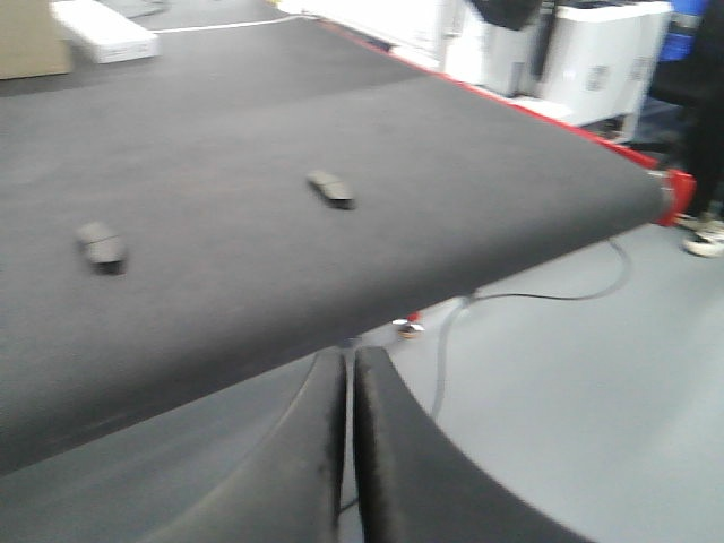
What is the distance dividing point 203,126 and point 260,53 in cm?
51.4

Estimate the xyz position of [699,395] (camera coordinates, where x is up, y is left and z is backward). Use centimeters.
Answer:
(-42.8, -100.8, -161.7)

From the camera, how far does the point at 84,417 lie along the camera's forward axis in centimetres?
51.1

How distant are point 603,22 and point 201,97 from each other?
56.18 inches

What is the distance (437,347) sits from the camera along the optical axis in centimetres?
173.2

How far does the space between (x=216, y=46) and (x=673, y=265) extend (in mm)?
1857

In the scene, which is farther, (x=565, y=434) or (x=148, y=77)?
(x=565, y=434)

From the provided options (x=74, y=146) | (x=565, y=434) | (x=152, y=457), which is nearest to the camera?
(x=74, y=146)

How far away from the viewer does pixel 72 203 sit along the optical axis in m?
0.76

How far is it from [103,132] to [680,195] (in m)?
0.96

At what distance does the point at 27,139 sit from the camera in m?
0.94

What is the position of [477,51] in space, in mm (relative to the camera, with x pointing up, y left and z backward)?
(745, -492, -2141)

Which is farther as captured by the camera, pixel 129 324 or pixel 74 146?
pixel 74 146

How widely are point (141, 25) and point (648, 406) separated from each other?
183.4 cm

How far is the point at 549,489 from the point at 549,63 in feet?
4.61

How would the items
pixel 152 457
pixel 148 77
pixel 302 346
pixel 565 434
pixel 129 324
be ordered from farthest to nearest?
pixel 565 434, pixel 152 457, pixel 148 77, pixel 302 346, pixel 129 324

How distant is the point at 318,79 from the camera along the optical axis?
1.26 m

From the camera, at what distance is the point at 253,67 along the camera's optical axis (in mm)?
1334

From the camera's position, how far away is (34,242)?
0.68 meters

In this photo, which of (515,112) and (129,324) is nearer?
(129,324)

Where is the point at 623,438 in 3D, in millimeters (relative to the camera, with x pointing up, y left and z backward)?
(-507, -725, -1486)

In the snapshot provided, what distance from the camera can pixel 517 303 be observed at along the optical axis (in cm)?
194.3

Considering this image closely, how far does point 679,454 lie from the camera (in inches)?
57.02
